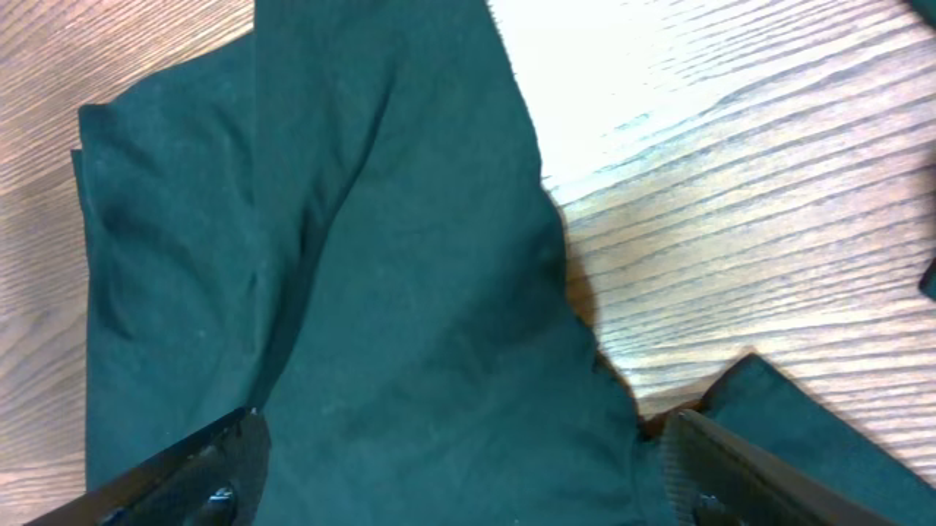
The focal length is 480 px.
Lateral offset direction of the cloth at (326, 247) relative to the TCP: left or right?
left
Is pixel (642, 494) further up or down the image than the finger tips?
down
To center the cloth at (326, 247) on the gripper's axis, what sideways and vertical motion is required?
left: 0.085 meters, down: 0.042 meters
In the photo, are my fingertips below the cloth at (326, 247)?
yes
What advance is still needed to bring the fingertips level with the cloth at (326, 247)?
~0.196 meters
